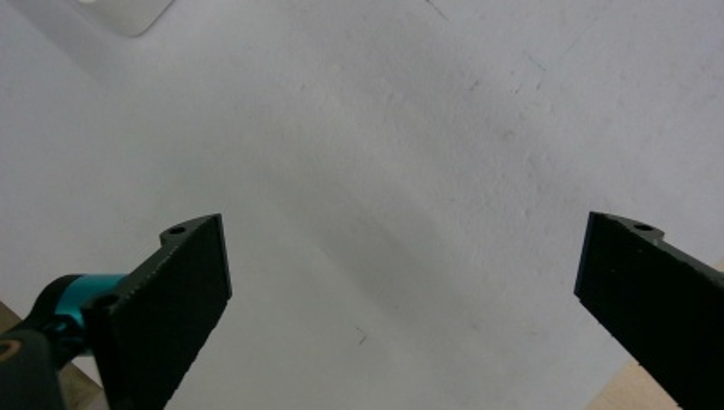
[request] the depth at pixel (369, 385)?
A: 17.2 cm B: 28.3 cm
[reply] A
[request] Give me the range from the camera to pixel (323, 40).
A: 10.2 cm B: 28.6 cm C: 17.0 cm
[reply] C
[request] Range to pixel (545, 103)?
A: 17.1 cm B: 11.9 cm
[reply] A
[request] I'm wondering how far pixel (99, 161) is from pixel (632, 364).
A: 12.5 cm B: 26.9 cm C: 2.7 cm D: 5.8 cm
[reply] B
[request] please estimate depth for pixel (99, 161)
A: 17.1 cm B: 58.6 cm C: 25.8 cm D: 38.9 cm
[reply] A
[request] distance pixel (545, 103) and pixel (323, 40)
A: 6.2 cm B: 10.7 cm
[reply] B
